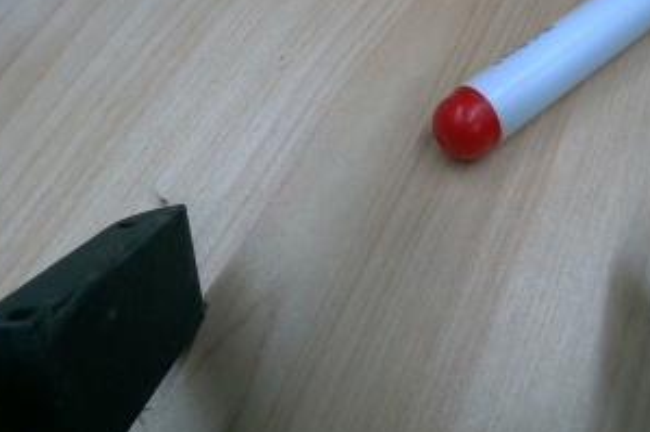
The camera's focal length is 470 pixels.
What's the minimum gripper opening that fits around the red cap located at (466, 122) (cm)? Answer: 1.3 cm
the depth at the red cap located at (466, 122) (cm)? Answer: 9.7 cm
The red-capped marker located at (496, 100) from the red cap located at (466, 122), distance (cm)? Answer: 0.8 cm
